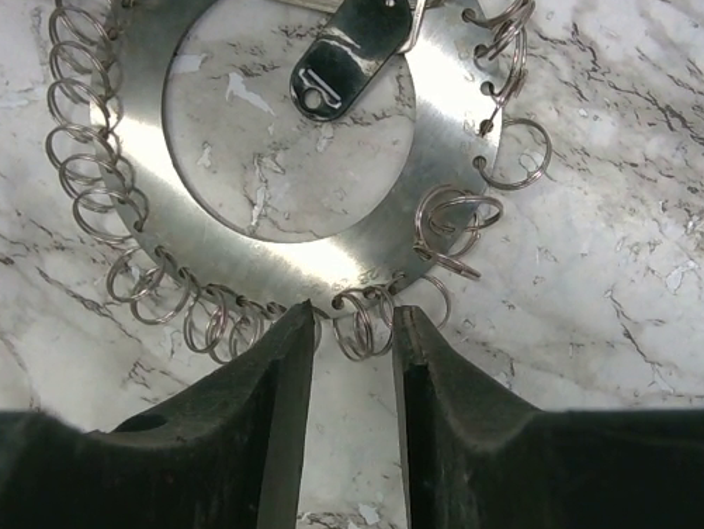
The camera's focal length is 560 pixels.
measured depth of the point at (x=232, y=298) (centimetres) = 19.6
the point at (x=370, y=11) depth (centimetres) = 16.8
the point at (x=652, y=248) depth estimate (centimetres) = 16.9
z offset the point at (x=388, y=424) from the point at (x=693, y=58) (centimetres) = 3.4
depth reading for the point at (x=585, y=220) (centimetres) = 17.1
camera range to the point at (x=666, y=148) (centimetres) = 16.4
